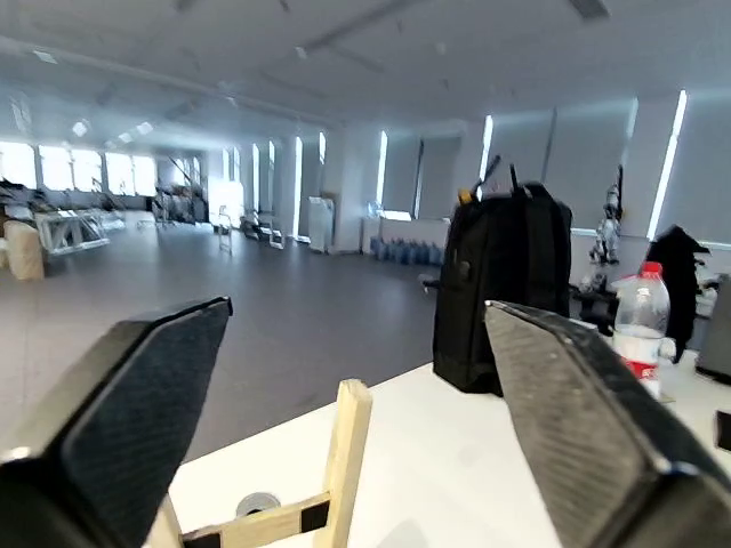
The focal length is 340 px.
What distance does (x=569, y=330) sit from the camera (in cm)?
6.7

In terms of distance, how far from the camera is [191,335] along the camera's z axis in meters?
0.079

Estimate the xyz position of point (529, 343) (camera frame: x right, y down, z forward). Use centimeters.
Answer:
(3.5, 1.1, 7.4)

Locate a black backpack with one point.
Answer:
(503, 287)

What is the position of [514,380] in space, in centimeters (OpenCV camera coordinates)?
(3.5, 2.1, 8.0)

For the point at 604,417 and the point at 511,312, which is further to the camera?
the point at 511,312

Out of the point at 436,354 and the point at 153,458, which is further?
the point at 436,354

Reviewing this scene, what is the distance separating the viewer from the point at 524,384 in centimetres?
7.5

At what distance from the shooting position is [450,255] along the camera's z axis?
0.769 metres

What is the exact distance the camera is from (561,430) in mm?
62

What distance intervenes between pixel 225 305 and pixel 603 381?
0.291 ft

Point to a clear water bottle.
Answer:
(640, 325)

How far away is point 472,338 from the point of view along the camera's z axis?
0.740 meters

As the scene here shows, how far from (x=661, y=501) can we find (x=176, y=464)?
0.272 feet

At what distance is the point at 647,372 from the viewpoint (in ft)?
2.329

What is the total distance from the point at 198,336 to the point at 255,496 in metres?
0.464

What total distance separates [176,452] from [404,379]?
2.452 ft

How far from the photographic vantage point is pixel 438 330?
0.817 metres
